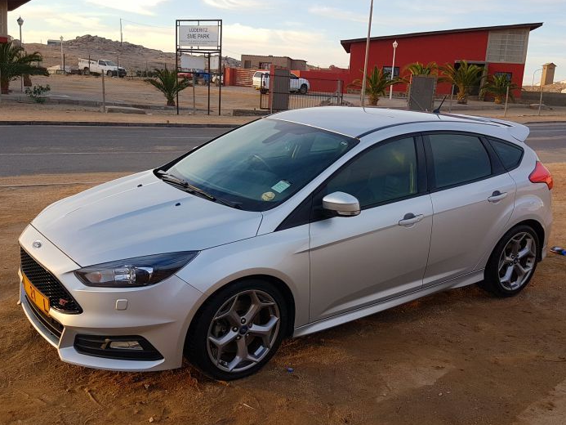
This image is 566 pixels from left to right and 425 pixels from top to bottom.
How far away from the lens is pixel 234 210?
368 cm

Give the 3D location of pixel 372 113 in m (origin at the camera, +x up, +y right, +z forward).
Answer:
(0.82, 0.75, 4.86)

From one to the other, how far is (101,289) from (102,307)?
0.32 feet

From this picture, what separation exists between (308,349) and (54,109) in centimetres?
2372

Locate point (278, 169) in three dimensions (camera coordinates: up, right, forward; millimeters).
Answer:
(301, -34, 4124)

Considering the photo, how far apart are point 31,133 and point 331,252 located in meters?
14.8

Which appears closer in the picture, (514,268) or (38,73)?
(514,268)

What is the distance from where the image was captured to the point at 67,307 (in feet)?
10.7

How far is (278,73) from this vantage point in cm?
2956

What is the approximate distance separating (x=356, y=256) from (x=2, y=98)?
26.8 m

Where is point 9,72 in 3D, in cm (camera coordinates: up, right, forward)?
(637, -1243, 2696)

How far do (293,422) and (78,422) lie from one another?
113cm

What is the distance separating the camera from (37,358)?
368 cm

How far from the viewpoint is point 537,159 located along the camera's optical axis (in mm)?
5327

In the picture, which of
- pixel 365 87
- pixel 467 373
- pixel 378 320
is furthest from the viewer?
pixel 365 87

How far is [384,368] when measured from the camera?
3776 millimetres

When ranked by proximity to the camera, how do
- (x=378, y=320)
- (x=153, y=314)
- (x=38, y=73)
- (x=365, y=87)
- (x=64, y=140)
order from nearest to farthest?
(x=153, y=314), (x=378, y=320), (x=64, y=140), (x=38, y=73), (x=365, y=87)

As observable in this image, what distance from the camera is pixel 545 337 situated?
171 inches

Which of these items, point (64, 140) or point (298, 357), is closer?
point (298, 357)

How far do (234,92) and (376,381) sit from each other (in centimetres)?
4777

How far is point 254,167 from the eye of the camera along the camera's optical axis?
426cm

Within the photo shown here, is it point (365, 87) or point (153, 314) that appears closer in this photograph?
point (153, 314)

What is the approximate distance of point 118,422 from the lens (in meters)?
3.09
